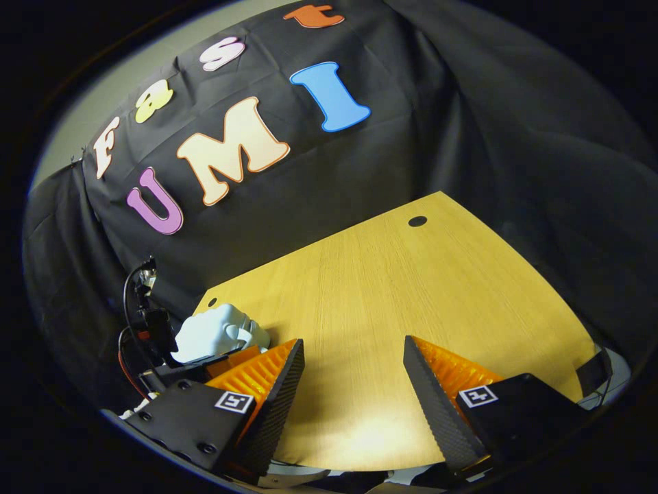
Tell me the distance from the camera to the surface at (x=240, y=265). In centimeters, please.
82.9
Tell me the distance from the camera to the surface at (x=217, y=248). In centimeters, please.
78.4
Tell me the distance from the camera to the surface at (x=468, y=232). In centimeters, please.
45.3
